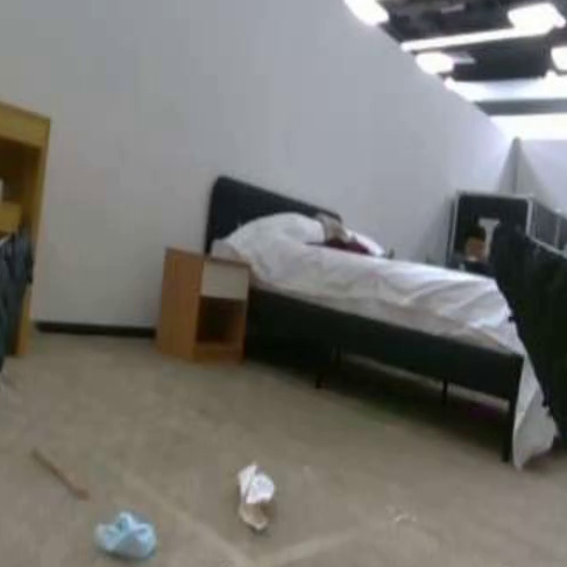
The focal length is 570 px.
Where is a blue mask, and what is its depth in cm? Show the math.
Location: (127, 534)
Opposite edges: (94, 536), (156, 536)
Span in pixels = 156 - 94 = 62 px
Real span ~ 11.9 cm
Depth = focal length * real span / span in pixels = 570 * 11.9 / 62 = 109.4 cm
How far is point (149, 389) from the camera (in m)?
2.30
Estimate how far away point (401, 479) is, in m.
1.82
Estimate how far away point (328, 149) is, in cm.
438.2
